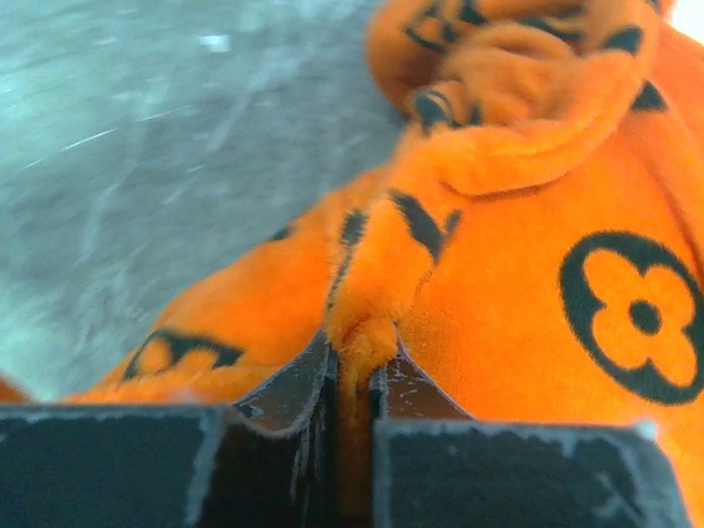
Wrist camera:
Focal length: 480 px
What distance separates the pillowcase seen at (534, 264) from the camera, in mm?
about 146 millimeters

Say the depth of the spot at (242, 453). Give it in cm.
about 3.8 centimeters

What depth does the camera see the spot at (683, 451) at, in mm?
about 144 millimeters

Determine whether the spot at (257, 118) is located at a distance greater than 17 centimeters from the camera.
yes

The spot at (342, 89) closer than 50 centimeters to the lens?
yes

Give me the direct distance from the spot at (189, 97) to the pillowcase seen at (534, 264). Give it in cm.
about 25.2 centimeters

